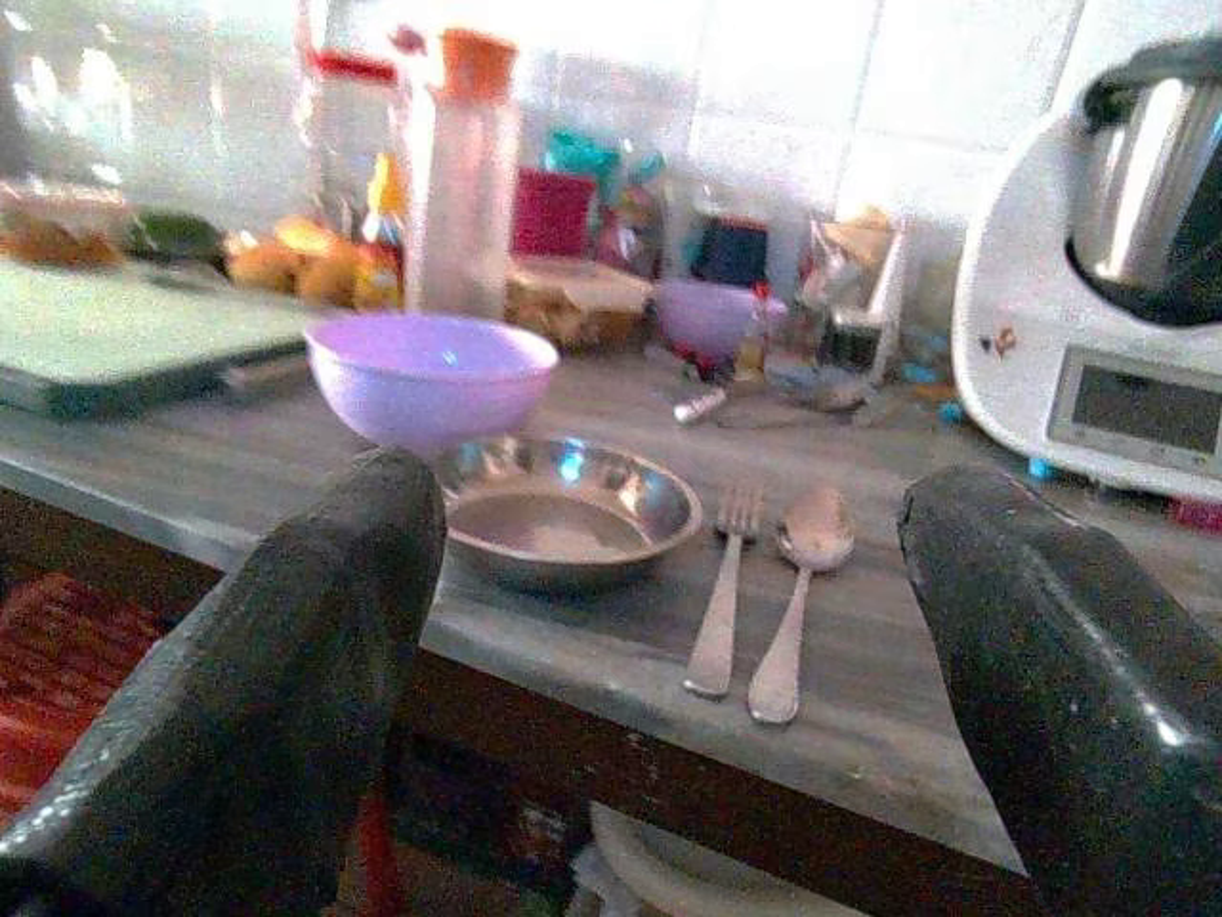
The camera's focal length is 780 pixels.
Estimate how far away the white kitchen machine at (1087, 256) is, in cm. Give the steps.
Actual size ≈ 30.7 cm
Opposite edges: (1087, 90), (1087, 474)
Size in pixels = 474 - 90 = 384 px
Depth = focal length × actual size / size in pixels = 780 × 30.7 / 384 = 62.4 cm
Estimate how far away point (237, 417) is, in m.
0.495
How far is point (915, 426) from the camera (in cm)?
67.2
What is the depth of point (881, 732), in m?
0.296
